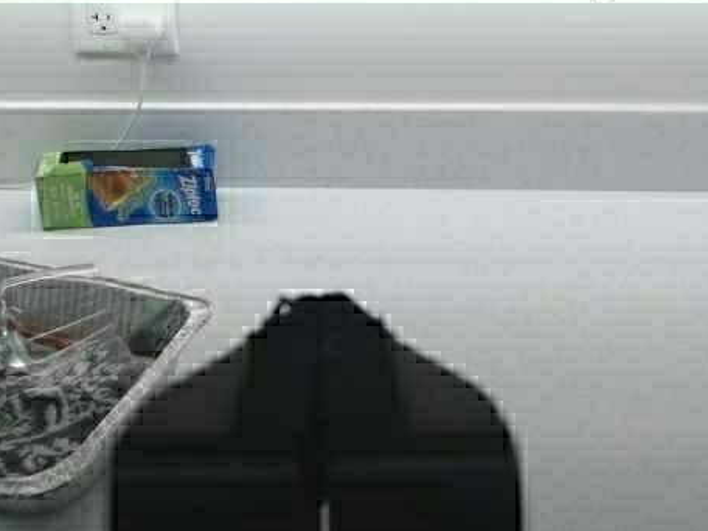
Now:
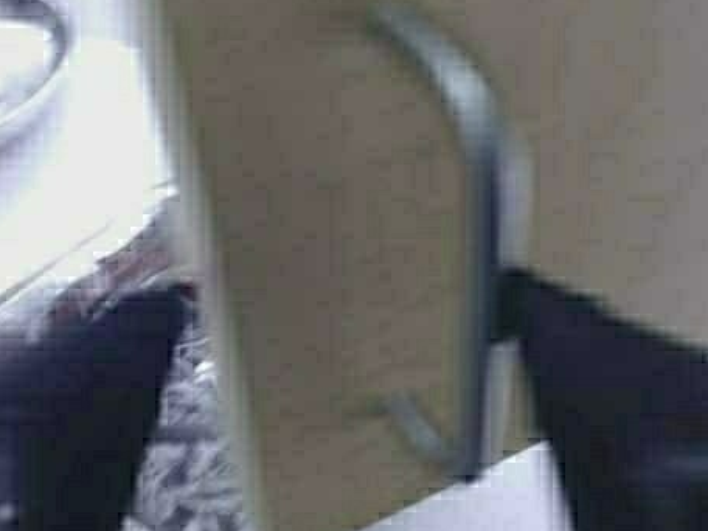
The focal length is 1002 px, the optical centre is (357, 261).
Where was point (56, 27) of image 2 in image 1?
out of view
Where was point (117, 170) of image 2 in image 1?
out of view
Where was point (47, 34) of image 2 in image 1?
out of view
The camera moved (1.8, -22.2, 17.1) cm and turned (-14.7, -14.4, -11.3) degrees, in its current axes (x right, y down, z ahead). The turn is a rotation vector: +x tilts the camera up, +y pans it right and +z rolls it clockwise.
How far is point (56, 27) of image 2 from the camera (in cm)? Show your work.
In image 1: out of view, so can't triangulate
Depth by eye ≈ 85.7 cm
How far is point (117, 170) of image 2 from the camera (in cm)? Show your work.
In image 1: out of view, so can't triangulate
Depth by eye ≈ 78.3 cm
